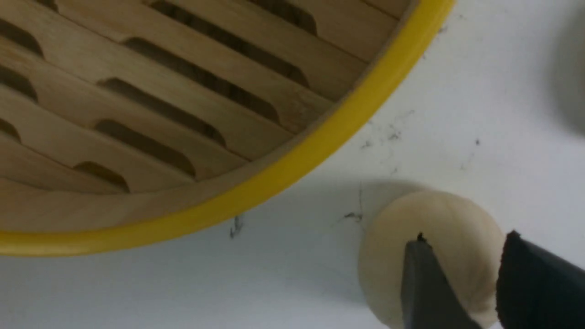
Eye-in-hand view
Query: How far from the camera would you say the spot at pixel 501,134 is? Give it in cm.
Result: Around 15.2 cm.
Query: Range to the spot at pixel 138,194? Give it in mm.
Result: 135 mm.
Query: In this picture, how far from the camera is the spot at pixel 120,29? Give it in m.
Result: The spot at pixel 120,29 sits about 0.126 m away.
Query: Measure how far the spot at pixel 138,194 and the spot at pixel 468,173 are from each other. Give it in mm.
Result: About 118 mm.
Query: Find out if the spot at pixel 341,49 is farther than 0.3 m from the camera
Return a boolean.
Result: false
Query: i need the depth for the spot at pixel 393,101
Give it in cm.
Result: I'd estimate 15.2 cm.
